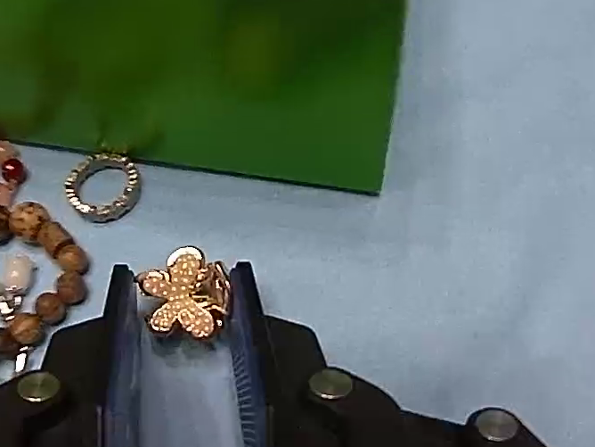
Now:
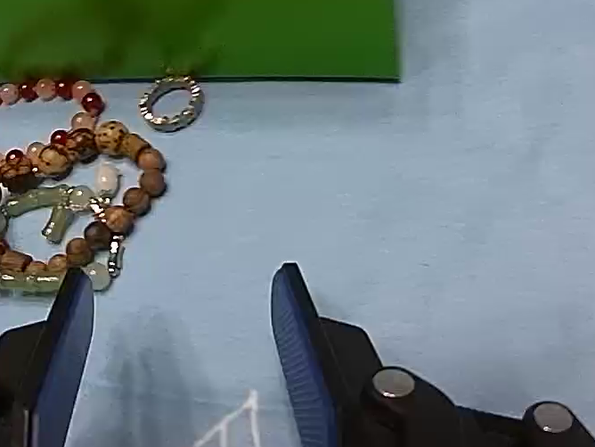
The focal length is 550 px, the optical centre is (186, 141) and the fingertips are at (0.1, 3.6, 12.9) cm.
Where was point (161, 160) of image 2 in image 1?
[83, 260]
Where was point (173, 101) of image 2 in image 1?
[105, 183]
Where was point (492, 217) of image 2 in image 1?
[470, 382]
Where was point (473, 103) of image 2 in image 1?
[461, 235]
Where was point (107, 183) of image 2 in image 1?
[19, 278]
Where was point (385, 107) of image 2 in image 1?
[358, 228]
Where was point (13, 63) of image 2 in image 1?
out of view
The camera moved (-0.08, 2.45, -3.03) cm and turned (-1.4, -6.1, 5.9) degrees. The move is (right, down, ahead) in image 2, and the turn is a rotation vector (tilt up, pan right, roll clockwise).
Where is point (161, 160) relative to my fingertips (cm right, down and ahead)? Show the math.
In image 1: (83, 260)
Lens distortion: small
Without the rotation = (83, 260) rotated by (1.4, 6.1, -5.9) degrees = (155, 251)
Parallax in y = 251 - 160 = 91 px
Pixels from centre = 251 - 141 = 110 px
Depth = (focal length * move down - pixels from centre * move ahead) / parallax = (550 * 2.45 - 110 * (-3.03)) / 91 = (1347.5 - (-333.3)) / 91 = 1680.8 / 91 = 18.5 cm
Right of the camera = (x - centre x) * depth / focal length = (161 - 186) * 18.5 / 550 = -0.8 cm
Down from the camera = (y - centre y) * depth / focal length = (160 - 141) * 18.5 / 550 = 0.6 cm
From the fingertips = (right, down, depth) - fingertips = (-0.8, 0.6, 18.5) - (0.1, 3.6, 12.9) = (-0.9, -3.0, 5.6) cm
Would closing now pinch that exact spot? no
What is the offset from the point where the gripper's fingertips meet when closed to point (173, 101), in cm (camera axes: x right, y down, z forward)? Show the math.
In image 1: (105, 183)
Lens distortion: small
Without the rotation = (105, 183) rotated by (1.4, 6.1, -5.9) degrees = (168, 174)
Parallax in y = 174 - 101 = 73 px
Pixels from centre = 174 - 141 = 33 px
Depth = (focal length * move down - pixels from centre * move ahead) / parallax = (550 * 2.45 - 33 * (-3.03)) / 73 = (1347.5 - (-99.99)) / 73 = 1447.49 / 73 = 19.8 cm
Right of the camera = (x - centre x) * depth / focal length = (173 - 186) * 19.8 / 550 = -0.5 cm
Down from the camera = (y - centre y) * depth / focal length = (101 - 141) * 19.8 / 550 = -1.4 cm
From the fingertips = (right, down, depth) - fingertips = (-0.5, -1.4, 19.8) - (0.1, 3.6, 12.9) = (-0.6, -5.0, 6.9) cm
Would closing now pinch that exact spot? no
